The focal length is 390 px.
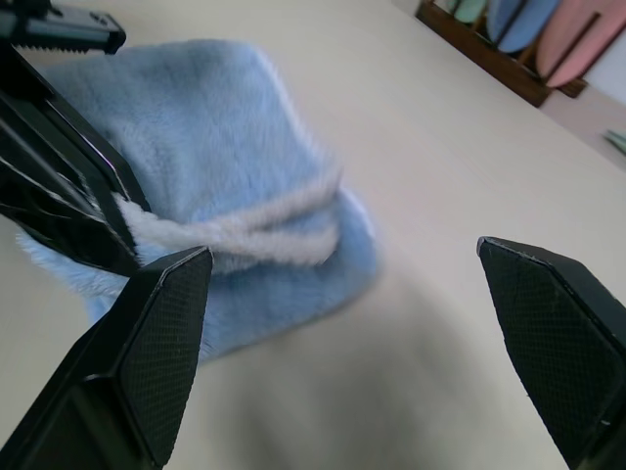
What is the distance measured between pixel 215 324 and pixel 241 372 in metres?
0.020

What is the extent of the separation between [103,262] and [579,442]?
0.122 meters

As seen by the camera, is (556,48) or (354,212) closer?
(354,212)

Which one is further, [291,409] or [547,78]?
[547,78]

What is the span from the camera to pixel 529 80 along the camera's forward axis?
1.396ft

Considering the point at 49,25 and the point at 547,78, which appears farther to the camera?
the point at 547,78

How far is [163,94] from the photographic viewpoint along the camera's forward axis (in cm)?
17.5

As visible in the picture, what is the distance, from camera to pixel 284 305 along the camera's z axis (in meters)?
0.159

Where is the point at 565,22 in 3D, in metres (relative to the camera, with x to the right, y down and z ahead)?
(0.286, -0.236, 0.423)

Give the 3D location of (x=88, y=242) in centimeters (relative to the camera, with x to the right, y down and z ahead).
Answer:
(-6.3, 0.2, 10.9)

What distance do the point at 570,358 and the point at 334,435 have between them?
94mm

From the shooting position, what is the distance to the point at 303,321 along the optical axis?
16.0 cm

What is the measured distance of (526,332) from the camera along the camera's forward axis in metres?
0.081

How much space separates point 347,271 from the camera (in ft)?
0.594

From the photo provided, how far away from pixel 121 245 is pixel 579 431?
0.112 m

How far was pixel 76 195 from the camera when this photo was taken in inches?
4.03

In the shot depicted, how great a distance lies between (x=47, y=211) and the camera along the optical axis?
105mm

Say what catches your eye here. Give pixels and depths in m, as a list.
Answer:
- towel (196, 126): 0.175 m
